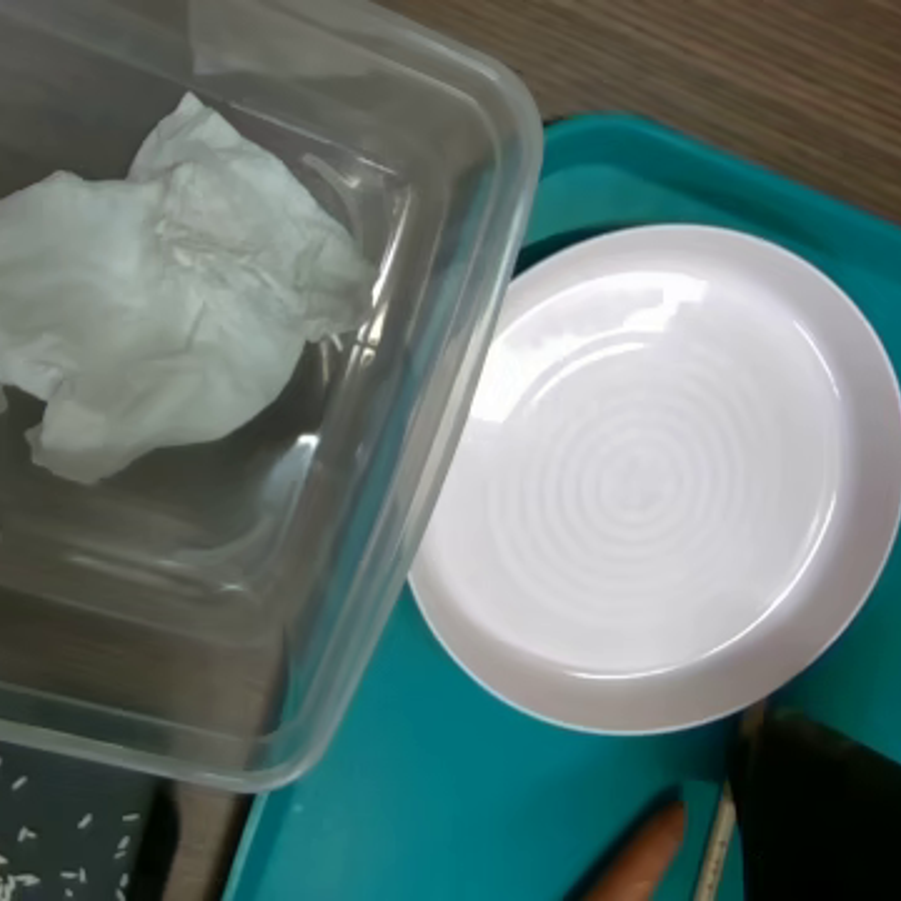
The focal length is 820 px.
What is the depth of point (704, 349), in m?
0.298
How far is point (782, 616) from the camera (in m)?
0.319
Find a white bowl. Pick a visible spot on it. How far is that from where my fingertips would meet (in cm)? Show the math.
Where the fingertips would meet: pixel (358, 740), depth ≈ 9.5 cm
White bowl: pixel (659, 536), depth ≈ 31.3 cm
Ahead = object depth - fingertip depth = 31.3 - 9.5 = 21.8 cm
Right of the fingertips ≈ 11.4 cm
Down from the fingertips ≈ -0.1 cm
Straight-line distance = √(ahead² + right² + down²) = √(21.8² + 11.4² + (-0.1)²) = 24.6 cm
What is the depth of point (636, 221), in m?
0.287
